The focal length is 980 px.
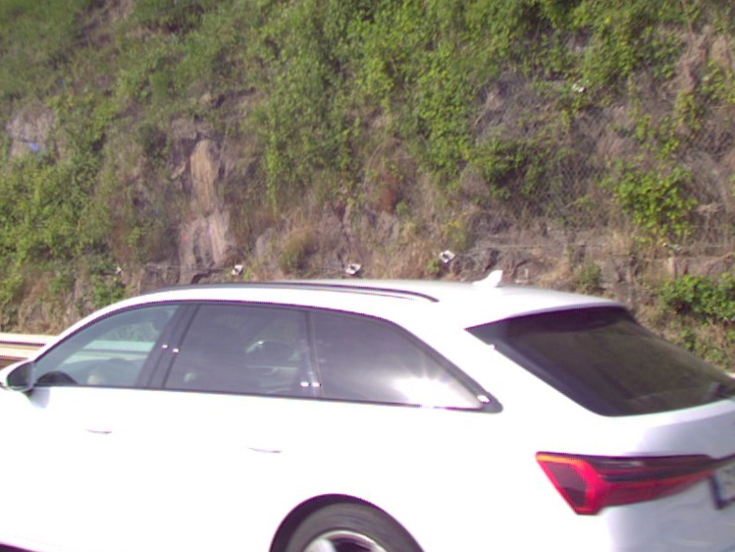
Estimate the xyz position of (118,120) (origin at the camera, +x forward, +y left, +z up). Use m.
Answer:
(20.71, 5.41, 3.28)

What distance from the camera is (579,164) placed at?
15541 millimetres

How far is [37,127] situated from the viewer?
24.7m

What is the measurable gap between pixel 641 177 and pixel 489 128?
2.46m

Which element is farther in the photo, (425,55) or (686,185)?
(425,55)

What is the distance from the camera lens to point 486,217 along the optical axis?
16151 mm

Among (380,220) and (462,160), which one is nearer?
(462,160)

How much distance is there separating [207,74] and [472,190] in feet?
23.8

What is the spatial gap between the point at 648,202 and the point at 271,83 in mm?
8060

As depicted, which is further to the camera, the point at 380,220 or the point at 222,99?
the point at 222,99

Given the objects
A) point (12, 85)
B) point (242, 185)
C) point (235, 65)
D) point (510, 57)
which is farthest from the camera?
point (12, 85)

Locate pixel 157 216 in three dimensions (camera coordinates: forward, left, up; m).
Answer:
(20.68, 4.54, 1.26)

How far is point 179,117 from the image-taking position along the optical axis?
20.3 meters

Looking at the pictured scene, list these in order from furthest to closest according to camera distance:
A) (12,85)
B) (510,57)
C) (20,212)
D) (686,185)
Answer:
1. (12,85)
2. (20,212)
3. (510,57)
4. (686,185)

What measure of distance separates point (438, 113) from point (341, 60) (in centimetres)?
294

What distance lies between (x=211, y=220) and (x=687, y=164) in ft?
31.0

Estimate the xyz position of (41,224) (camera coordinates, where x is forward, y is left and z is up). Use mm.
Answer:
(23690, 8160, 1266)

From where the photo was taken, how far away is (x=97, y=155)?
2285 cm

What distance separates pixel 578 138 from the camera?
1541cm

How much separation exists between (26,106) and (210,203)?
28.3 feet

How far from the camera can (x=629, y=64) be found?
49.3ft

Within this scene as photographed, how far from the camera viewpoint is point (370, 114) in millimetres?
18171

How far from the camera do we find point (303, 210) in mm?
18775
